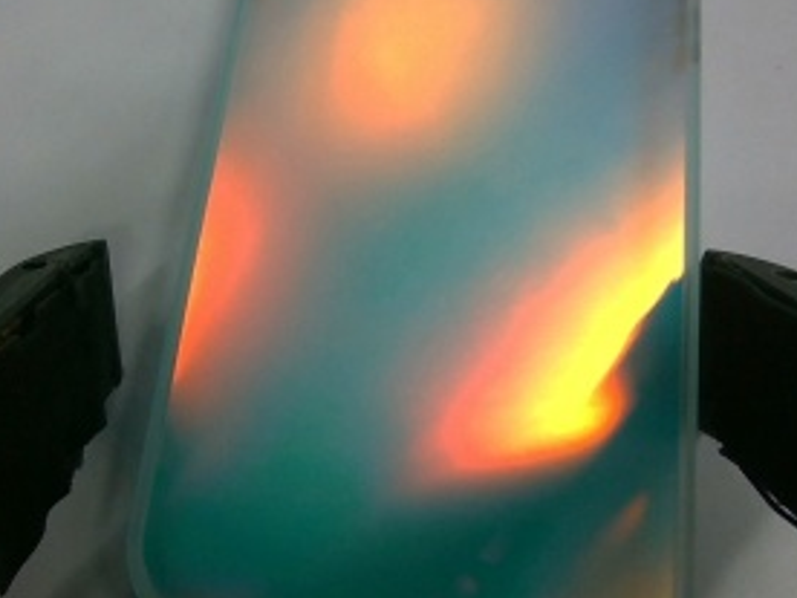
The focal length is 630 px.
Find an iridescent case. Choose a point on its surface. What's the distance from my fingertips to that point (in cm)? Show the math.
Where the fingertips would meet: pixel (394, 297), depth ≈ 11.4 cm
Iridescent case: pixel (420, 446), depth ≈ 8.1 cm
Ahead = object depth − fingertip depth = 8.1 − 11.4 = -3.3 cm
Right of the fingertips ≈ 0.1 cm
Down from the fingertips ≈ 1.7 cm
Total distance = √(ahead² + right² + down²) = √((-3.3)² + 0.1² + 1.7²) = 3.7 cm
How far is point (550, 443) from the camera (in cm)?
8.0
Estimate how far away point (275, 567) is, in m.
0.078
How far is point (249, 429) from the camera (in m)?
0.088
